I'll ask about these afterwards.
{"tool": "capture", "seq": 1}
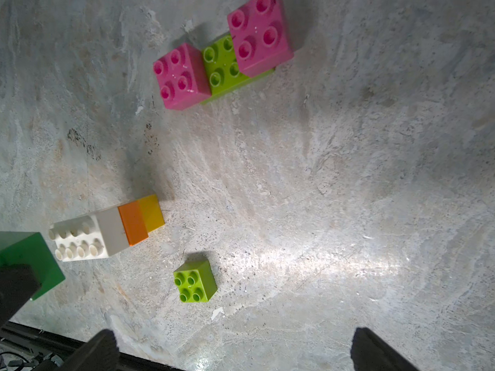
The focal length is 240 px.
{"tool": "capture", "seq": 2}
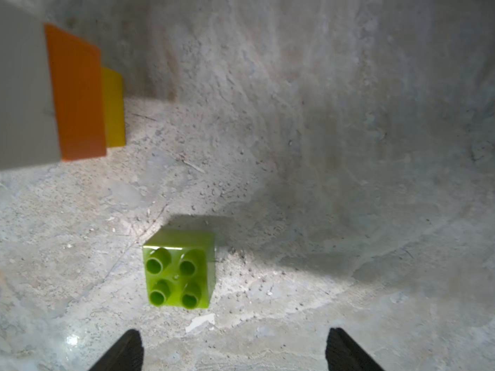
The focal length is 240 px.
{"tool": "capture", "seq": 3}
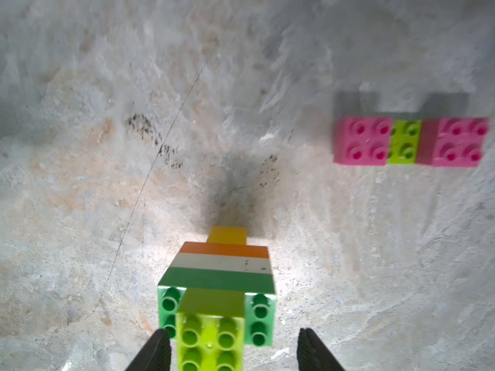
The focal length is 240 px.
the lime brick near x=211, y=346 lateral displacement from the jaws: left 1.0 cm
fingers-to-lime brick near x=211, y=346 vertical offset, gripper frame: down 1.6 cm
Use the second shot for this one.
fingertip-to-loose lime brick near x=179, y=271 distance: 3.7 cm
